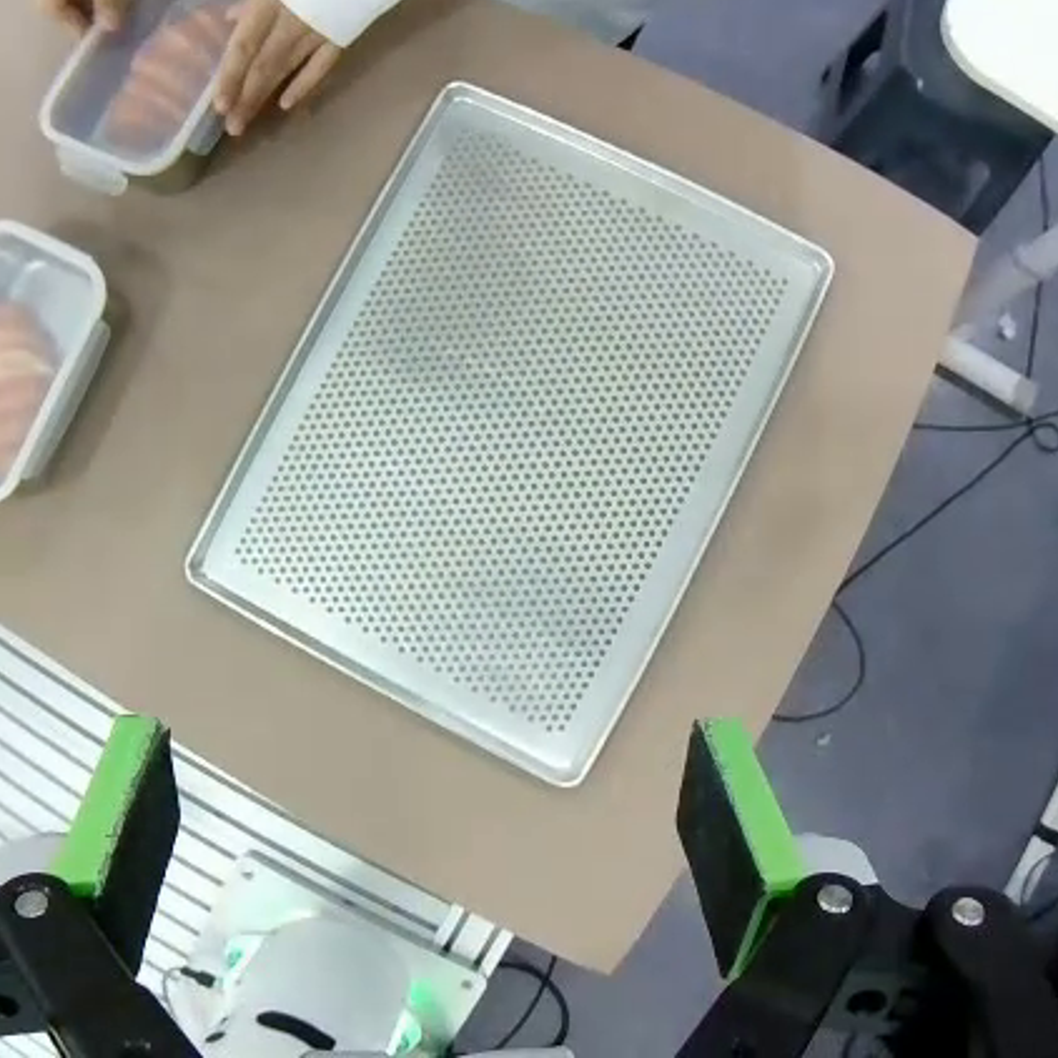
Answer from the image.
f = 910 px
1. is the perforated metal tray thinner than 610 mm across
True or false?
True
